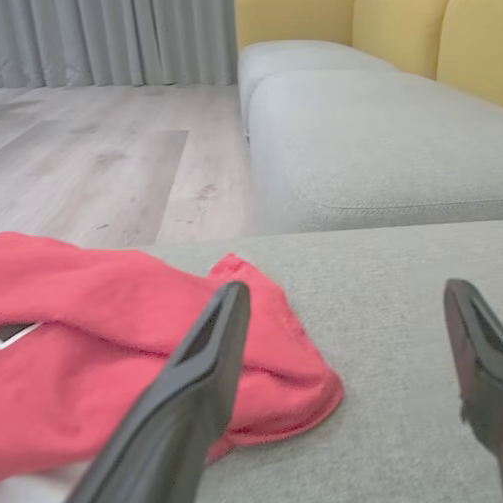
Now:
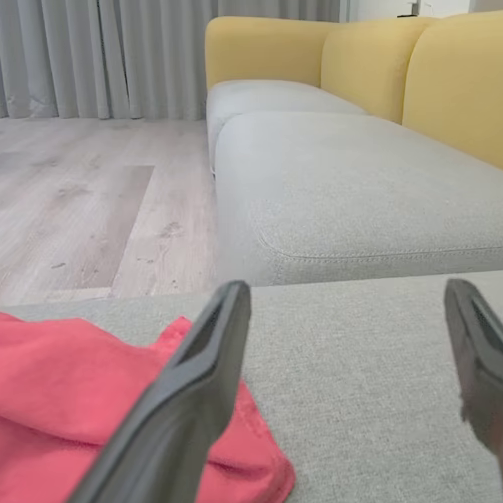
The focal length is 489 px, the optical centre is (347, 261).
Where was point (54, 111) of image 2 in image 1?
[90, 79]
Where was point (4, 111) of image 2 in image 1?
[42, 80]
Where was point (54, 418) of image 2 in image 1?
[124, 329]
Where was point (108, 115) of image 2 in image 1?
[142, 82]
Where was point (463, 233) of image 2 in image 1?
[501, 183]
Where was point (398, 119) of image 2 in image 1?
[432, 75]
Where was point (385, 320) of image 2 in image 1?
[425, 259]
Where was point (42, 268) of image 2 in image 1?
[87, 229]
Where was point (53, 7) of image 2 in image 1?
out of view
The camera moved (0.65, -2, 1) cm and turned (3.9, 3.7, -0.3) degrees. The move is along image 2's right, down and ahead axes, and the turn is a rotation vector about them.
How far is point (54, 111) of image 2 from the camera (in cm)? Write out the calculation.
Match in image 1: (90, 79)
Lens distortion: too large to triangulate
Depth ≈ 320.6 cm
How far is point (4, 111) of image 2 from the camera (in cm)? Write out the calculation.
Match in image 1: (42, 80)
Lens distortion: too large to triangulate
Depth ≈ 312.4 cm
